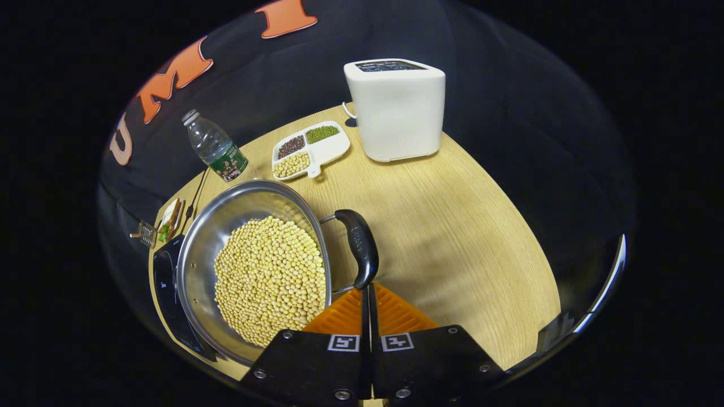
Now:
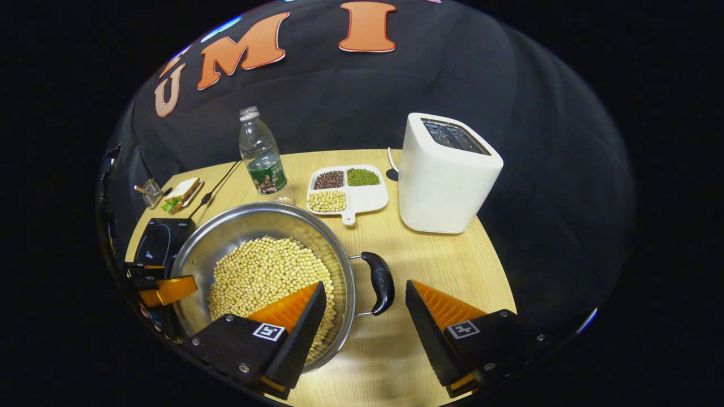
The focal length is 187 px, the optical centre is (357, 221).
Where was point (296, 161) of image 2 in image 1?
[258, 144]
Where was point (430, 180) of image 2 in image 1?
[376, 108]
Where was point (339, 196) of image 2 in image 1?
[301, 156]
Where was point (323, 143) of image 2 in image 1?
[278, 120]
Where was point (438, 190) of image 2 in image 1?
[389, 115]
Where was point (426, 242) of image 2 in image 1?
[402, 172]
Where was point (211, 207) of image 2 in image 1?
[196, 215]
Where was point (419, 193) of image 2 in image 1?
[371, 123]
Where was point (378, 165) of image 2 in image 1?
[335, 118]
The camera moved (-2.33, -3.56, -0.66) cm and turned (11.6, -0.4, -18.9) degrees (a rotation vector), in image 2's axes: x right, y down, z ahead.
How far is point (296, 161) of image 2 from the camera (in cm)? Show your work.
In image 1: (258, 144)
Lens distortion: too large to triangulate
Depth by eye: about 46.3 cm
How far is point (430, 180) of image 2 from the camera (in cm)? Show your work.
In image 1: (376, 108)
Lens distortion: too large to triangulate
Depth by eye: about 19.4 cm
